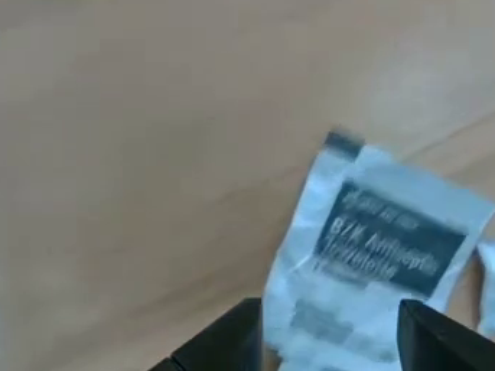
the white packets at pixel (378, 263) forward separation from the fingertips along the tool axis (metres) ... 0.017
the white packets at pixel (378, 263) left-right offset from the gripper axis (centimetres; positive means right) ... 1.4
